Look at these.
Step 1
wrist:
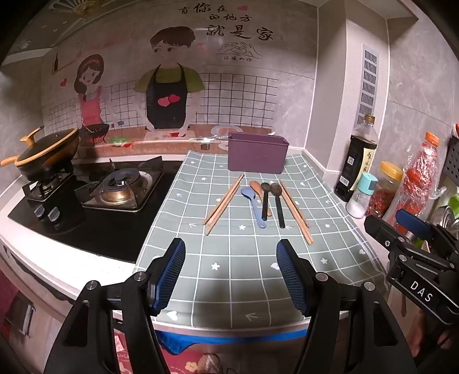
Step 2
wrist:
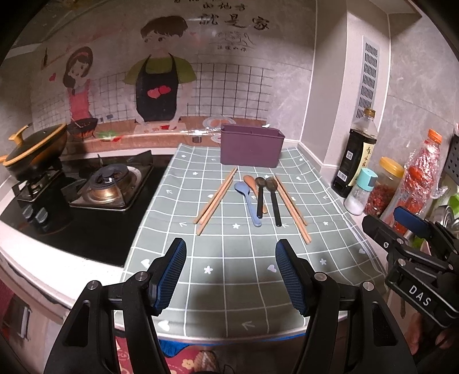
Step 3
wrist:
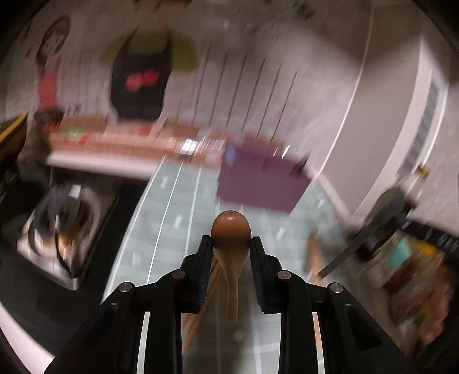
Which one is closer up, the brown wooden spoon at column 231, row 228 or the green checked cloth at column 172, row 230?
Closer: the brown wooden spoon
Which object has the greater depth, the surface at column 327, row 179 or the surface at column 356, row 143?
the surface at column 327, row 179
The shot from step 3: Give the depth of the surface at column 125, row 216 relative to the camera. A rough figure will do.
Maybe 277 mm.
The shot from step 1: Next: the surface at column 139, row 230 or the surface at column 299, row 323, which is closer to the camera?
Pretty sure it's the surface at column 299, row 323.
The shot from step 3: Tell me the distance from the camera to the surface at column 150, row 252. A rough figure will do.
Depth: 241 mm.
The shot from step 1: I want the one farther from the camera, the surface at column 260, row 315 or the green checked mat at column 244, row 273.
The green checked mat at column 244, row 273 is further.
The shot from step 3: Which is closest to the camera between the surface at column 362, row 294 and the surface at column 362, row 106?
I'd say the surface at column 362, row 294.
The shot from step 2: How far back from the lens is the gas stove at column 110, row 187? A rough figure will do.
Roughly 350 mm from the viewpoint.
